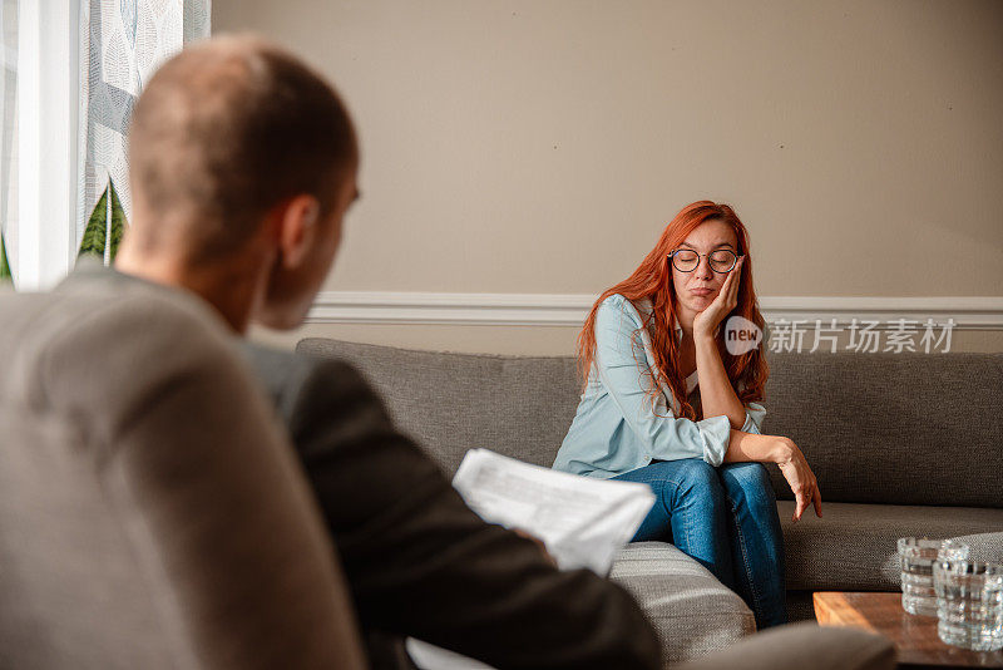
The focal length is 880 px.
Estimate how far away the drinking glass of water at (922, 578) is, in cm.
136.3
